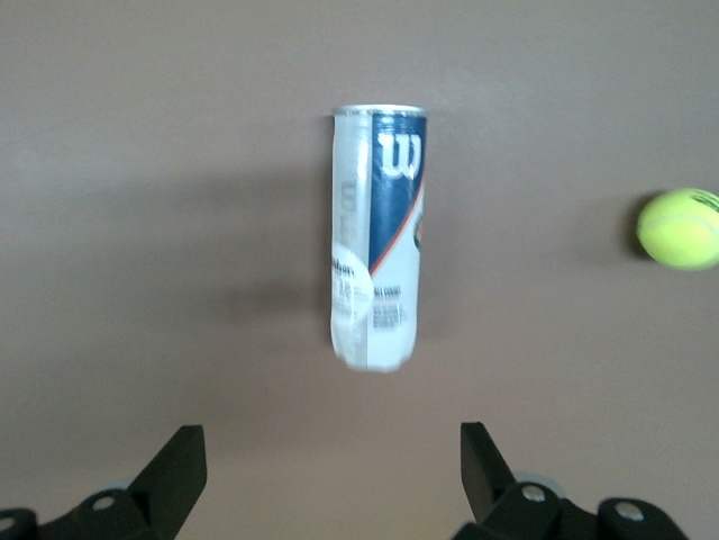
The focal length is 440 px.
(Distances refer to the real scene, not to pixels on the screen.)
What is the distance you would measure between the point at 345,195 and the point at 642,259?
293 mm

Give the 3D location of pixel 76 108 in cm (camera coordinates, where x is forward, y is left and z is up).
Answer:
(36.6, 24.3, 13.9)

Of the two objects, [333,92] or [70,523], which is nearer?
[70,523]

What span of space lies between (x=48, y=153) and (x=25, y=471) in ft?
1.122

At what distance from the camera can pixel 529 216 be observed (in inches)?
15.63

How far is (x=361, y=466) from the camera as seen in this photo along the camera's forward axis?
1.536 feet

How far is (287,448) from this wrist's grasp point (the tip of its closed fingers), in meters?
0.331

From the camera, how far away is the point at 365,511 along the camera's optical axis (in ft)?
1.589

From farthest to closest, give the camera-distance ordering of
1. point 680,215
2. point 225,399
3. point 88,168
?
point 225,399
point 88,168
point 680,215

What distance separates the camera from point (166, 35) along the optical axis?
0.352 metres

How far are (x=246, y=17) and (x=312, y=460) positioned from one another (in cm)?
42.7

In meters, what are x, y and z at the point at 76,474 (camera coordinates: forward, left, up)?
(0.466, 0.309, -0.219)

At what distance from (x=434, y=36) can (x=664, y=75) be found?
0.199 meters

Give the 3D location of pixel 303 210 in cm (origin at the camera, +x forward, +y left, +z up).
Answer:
(39.3, 5.3, 5.5)

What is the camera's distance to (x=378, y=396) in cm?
44.5

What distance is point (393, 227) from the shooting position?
331mm

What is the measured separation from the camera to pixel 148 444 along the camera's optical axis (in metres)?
0.457

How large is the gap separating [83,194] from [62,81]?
93 millimetres

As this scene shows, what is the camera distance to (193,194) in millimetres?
387

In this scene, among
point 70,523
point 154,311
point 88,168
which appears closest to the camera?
point 70,523

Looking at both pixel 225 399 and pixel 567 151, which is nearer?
pixel 567 151

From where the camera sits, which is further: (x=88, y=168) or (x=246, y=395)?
(x=246, y=395)

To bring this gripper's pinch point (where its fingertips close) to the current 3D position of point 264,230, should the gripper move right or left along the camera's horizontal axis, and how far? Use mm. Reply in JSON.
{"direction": "left", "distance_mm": 78}

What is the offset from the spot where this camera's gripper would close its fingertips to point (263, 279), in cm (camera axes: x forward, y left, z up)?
(24.6, 8.2, 5.2)

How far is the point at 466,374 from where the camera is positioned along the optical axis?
1.443 feet

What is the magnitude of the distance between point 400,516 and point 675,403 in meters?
0.320

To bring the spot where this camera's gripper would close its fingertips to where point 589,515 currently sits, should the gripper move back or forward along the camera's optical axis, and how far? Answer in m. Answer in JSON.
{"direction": "back", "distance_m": 0.061}
